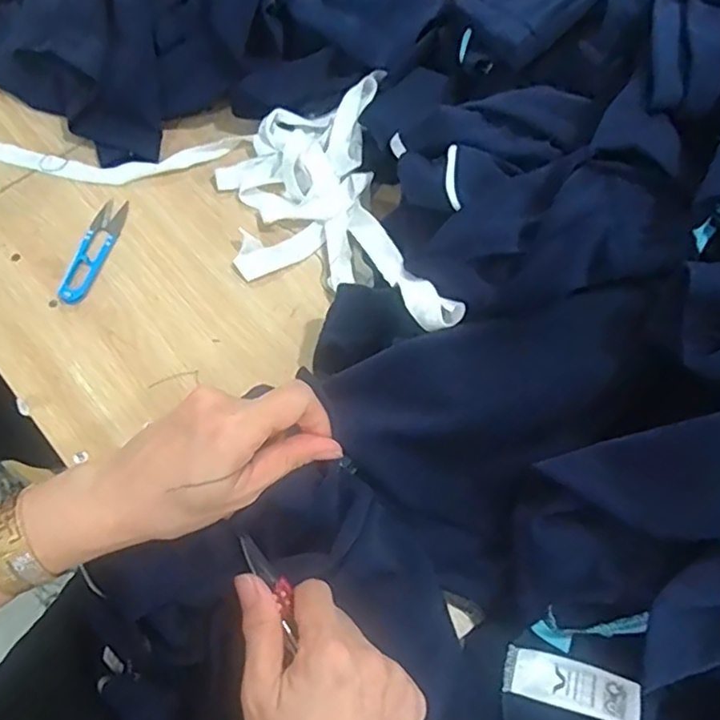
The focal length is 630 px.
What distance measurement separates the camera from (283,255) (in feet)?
1.906

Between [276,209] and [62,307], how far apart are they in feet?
0.717

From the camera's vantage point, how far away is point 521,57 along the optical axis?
49.1 cm

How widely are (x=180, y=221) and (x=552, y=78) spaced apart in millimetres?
340

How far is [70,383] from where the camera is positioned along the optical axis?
51.4 centimetres

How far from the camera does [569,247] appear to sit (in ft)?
1.285

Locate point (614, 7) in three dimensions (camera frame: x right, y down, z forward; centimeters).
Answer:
(16.8, -23.5, 45.5)

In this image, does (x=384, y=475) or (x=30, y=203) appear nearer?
(x=384, y=475)

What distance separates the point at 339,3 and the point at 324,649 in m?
0.571

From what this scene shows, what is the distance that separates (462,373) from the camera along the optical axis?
0.438 meters

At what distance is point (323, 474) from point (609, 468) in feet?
0.589

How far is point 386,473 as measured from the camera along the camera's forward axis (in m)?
0.449

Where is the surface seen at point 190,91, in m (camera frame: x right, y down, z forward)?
(-0.168, -0.262, 0.616)

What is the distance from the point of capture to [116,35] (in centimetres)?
59.1

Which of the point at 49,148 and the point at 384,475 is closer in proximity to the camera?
the point at 384,475

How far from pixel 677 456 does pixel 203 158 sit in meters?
0.493

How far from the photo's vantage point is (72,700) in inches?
15.60

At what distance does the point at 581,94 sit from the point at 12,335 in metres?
0.494

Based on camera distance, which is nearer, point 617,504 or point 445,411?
point 617,504

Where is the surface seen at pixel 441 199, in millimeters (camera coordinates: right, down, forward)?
(58, -117, 479)

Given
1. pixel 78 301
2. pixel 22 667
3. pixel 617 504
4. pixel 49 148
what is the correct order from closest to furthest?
pixel 617 504 → pixel 22 667 → pixel 78 301 → pixel 49 148

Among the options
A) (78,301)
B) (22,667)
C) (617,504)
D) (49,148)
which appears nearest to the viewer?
(617,504)

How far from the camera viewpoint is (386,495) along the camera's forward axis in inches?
17.55
